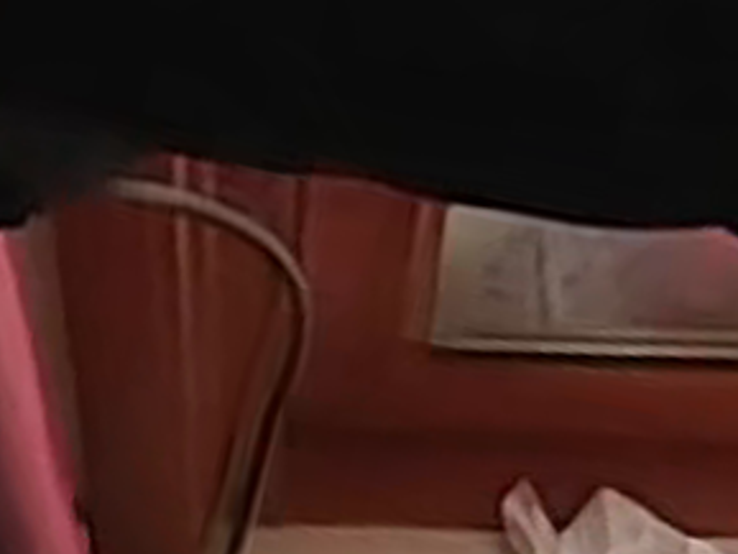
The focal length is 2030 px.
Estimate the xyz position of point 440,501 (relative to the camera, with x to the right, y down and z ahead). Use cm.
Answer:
(4.1, 13.0, 118.5)

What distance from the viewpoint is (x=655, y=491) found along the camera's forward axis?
119.7 centimetres

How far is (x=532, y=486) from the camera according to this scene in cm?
118.2

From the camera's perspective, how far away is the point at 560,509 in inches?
46.52

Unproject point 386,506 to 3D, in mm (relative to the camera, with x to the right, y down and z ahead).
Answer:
(10, 133, 1181)

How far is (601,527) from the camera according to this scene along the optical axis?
1.178 m

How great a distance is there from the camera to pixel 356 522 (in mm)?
1179

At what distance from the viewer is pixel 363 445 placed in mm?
1172

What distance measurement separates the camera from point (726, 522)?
1204 millimetres

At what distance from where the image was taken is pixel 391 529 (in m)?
1.178

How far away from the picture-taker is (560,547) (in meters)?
1.165

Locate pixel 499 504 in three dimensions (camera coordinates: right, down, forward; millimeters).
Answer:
(75, 131, 1184)
